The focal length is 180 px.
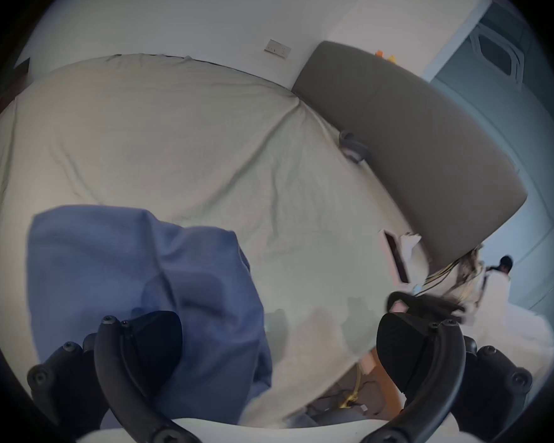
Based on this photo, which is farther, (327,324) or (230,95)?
(230,95)

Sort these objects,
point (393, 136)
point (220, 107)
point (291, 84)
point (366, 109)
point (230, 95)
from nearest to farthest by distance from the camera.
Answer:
point (220, 107) → point (230, 95) → point (393, 136) → point (366, 109) → point (291, 84)

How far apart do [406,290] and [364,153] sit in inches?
20.08

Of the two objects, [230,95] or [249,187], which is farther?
[230,95]

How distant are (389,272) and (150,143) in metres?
0.545

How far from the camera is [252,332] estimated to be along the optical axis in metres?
0.133

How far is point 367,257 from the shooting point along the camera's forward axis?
0.335 meters

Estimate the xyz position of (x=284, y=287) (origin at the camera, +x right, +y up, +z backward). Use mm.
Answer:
(9, -82, -215)

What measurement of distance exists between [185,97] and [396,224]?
767 mm

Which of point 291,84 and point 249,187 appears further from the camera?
point 291,84

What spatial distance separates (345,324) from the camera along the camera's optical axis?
0.726ft

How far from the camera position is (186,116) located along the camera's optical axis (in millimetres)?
329

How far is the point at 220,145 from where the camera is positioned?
1.041 ft

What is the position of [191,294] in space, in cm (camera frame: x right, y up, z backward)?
(-7.1, -6.0, -12.9)

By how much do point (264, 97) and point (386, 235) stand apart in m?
0.726

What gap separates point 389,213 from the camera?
0.544m

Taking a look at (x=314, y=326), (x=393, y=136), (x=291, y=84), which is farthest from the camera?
(x=291, y=84)

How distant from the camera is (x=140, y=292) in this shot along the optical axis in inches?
4.39

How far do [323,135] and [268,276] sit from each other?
0.662m

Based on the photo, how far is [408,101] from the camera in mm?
506

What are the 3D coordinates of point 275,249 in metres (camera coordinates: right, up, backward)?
(-0.002, -0.038, -0.242)

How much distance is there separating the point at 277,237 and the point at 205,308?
14.9 centimetres

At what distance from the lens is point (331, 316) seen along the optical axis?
0.723 feet
